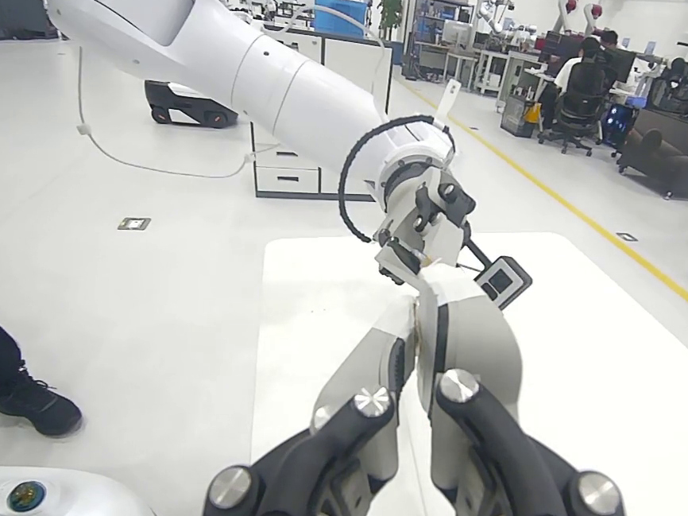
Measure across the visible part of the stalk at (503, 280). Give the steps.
True size ≈ 3.7 cm
Edges: (490, 265), (518, 296)
Size in pixels = √((518 − 490)² + (296 − 265)²) = 42 px
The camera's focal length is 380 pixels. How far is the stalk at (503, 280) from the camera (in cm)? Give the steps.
Depth = focal length × true size / size in pixels = 380 × 3.7 / 42 = 33.5 cm
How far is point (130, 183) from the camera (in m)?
2.40
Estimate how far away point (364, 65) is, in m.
2.12
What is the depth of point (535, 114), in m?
4.74
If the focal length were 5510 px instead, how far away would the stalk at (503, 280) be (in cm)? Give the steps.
Depth = focal length × true size / size in pixels = 5510 × 3.7 / 42 = 485.4 cm
